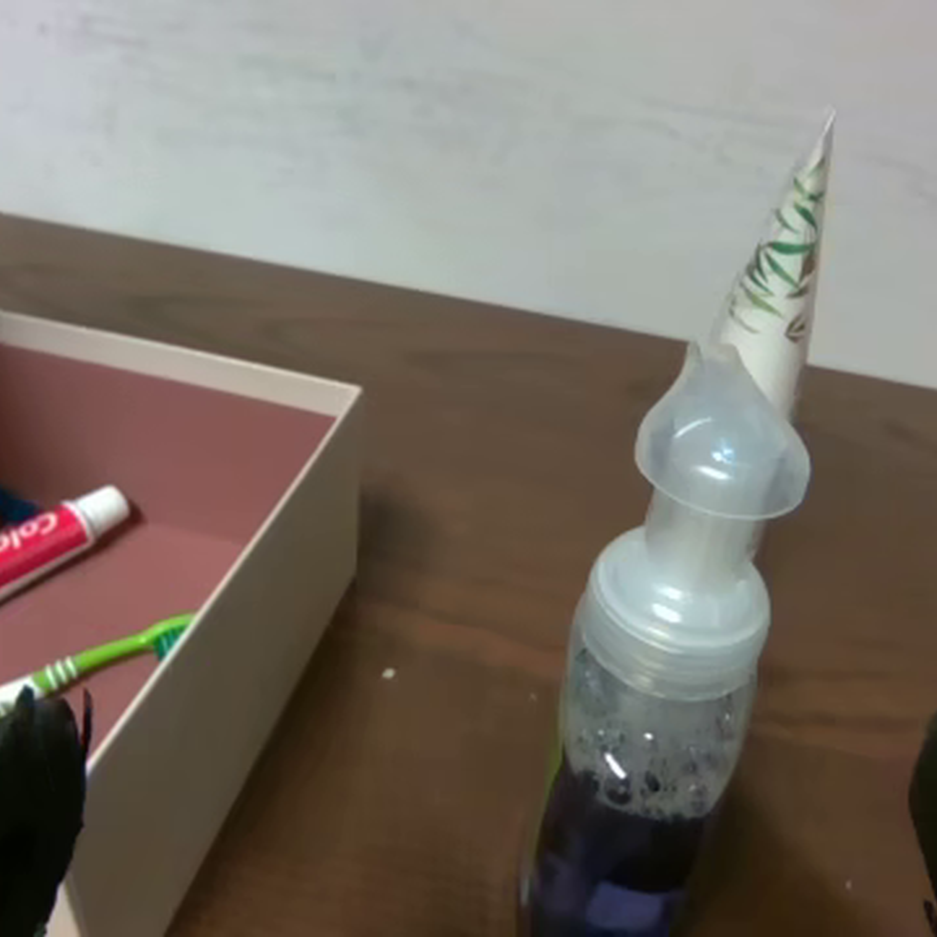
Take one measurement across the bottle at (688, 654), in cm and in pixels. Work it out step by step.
True size ~ 3.9 cm
Endpoints: (575, 626), (754, 671)
Size in pixels = sqrt((754 - 575)**2 + (671 - 626)**2) = 185 px
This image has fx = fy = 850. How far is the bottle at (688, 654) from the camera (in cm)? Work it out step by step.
Distance from the camera = focal length * true size / size in pixels = 850 * 3.9 / 185 = 17.9 cm
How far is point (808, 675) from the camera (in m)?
0.349
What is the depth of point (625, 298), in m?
0.591
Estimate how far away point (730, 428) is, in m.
0.162
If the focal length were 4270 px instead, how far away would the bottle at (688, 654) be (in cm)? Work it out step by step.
Distance from the camera = focal length * true size / size in pixels = 4270 * 3.9 / 185 = 90.0 cm
